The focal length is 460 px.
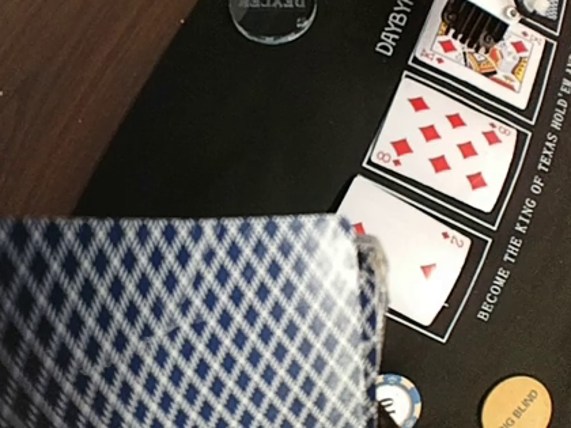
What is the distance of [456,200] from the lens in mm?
273

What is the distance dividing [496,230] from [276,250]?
0.809ft

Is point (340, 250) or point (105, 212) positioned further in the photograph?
point (105, 212)

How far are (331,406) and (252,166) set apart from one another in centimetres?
22.8

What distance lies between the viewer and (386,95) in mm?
283

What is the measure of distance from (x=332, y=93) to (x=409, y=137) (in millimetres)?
57

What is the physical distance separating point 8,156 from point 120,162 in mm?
102

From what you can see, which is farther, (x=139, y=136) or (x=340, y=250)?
(x=139, y=136)

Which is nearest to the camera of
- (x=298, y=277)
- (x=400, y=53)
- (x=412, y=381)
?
(x=298, y=277)

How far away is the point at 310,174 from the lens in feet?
0.92

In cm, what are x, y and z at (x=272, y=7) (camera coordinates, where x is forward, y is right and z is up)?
(29.1, -0.8, 14.1)

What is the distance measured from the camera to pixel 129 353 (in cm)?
5.2

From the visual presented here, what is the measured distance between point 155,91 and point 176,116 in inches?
0.96

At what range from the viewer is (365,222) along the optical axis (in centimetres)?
27.2

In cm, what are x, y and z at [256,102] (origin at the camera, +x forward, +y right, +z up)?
(28.8, -1.9, 7.2)

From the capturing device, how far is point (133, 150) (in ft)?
0.95

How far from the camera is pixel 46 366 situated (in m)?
0.05

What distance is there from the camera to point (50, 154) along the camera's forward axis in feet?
0.98

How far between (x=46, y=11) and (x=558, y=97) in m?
0.40

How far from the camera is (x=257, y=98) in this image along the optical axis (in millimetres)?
288

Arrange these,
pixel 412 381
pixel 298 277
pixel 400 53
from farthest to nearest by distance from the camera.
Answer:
pixel 400 53 > pixel 412 381 > pixel 298 277

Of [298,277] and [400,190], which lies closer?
[298,277]

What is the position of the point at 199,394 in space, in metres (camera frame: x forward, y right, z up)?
(0.056, -0.011, -0.024)
